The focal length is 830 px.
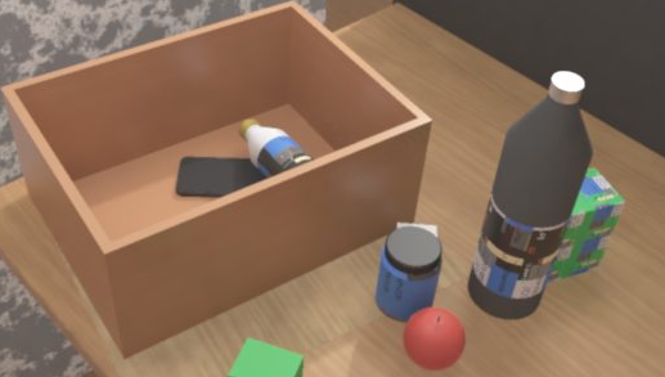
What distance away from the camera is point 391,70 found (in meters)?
1.324

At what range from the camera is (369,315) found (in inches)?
38.09

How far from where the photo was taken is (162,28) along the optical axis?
1398 mm

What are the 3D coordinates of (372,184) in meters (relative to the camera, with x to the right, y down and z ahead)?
(0.046, -0.005, 0.974)

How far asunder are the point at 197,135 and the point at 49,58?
0.290 m

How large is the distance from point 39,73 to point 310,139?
441 mm

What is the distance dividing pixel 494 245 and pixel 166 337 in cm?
37.5

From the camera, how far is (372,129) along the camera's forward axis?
1063 millimetres

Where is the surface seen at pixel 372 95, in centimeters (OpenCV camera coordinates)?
(4.9, -11.5, 103.4)

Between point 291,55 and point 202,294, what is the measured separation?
0.410 m

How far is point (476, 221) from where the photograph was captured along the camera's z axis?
1089mm

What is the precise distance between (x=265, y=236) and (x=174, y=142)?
0.303 m

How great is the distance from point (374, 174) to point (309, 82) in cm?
25.0

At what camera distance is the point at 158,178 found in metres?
1.109

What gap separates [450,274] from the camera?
102.0 cm

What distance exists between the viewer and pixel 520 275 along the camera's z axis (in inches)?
36.29

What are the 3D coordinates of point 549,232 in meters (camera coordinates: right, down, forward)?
(0.228, 0.046, 0.876)

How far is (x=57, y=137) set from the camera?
3.398ft
